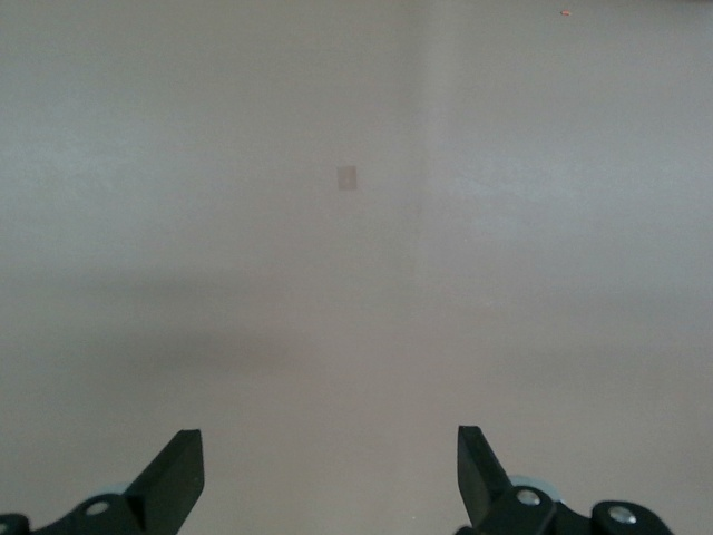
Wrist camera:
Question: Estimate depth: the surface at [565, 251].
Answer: I'd say 56.6 cm.

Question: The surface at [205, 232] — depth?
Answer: The surface at [205, 232] sits about 54.2 cm away.

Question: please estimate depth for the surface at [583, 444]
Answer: Around 59.8 cm.

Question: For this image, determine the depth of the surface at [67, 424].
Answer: I'd estimate 56.1 cm.

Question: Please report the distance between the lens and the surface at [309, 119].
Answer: It's 53.1 cm away.

